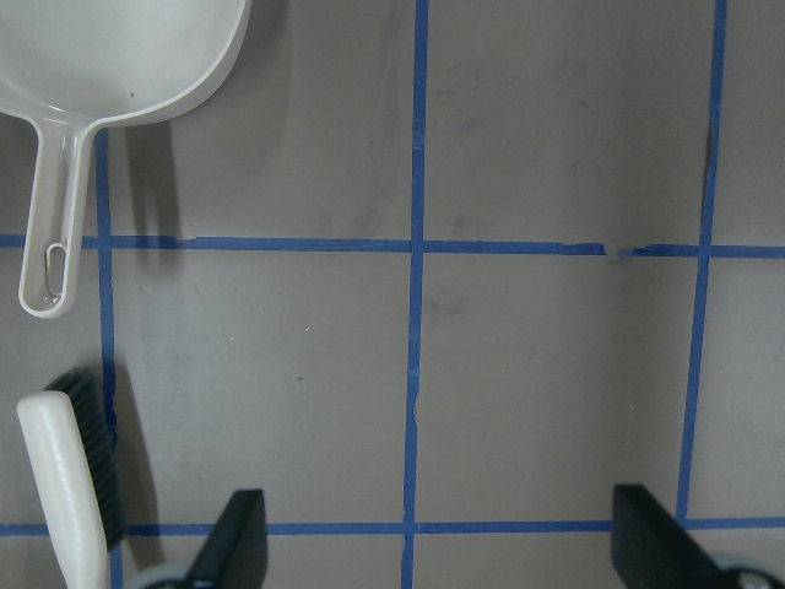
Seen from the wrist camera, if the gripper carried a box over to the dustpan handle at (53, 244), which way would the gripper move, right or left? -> Left
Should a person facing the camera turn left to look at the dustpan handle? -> No
